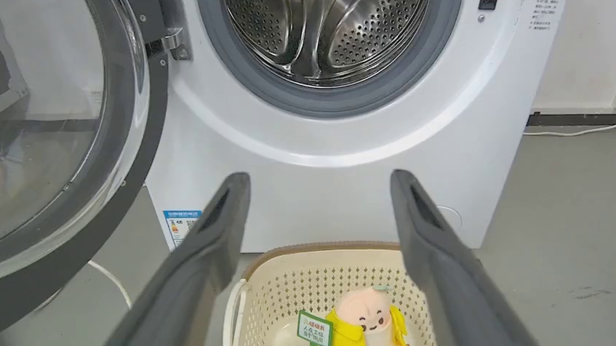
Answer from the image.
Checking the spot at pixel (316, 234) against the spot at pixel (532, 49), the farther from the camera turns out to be the spot at pixel (316, 234).
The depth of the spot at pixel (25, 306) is 361 millimetres.
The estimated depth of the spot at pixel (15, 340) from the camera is 610 millimetres.
